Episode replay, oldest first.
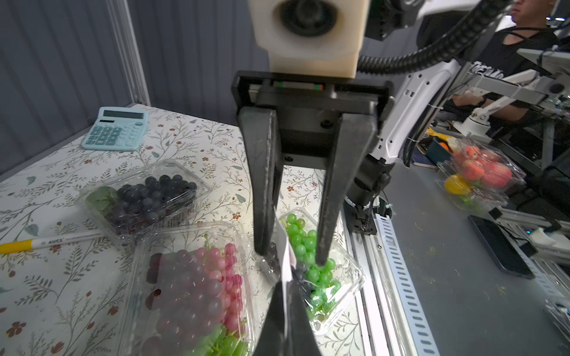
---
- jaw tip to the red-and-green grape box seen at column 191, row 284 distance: 0.230 m
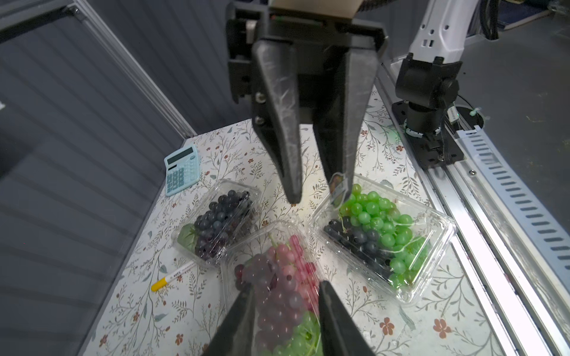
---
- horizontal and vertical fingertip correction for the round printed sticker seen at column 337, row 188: right 0.030 m / up 0.032 m
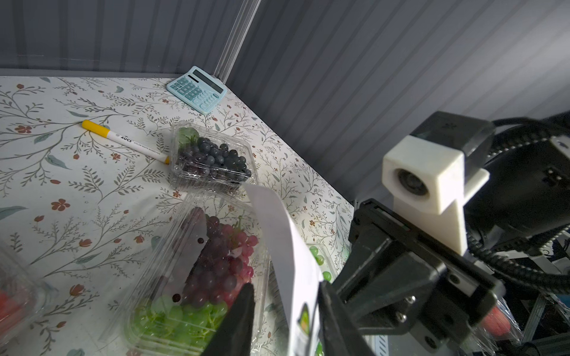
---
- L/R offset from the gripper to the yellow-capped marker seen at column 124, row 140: left 0.288 m
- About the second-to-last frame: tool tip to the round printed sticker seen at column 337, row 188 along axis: 0.035 m
